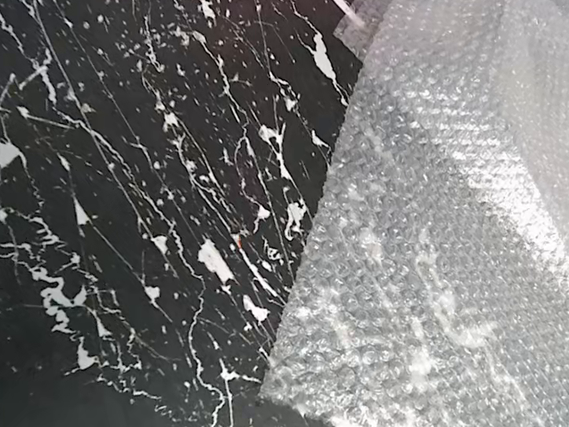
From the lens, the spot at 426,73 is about 370 millimetres away.
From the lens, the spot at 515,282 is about 344 millimetres away.
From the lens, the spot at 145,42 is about 283 millimetres away.
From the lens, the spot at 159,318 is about 238 millimetres away.
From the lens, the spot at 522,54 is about 436 millimetres away.
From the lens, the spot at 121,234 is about 245 millimetres away.
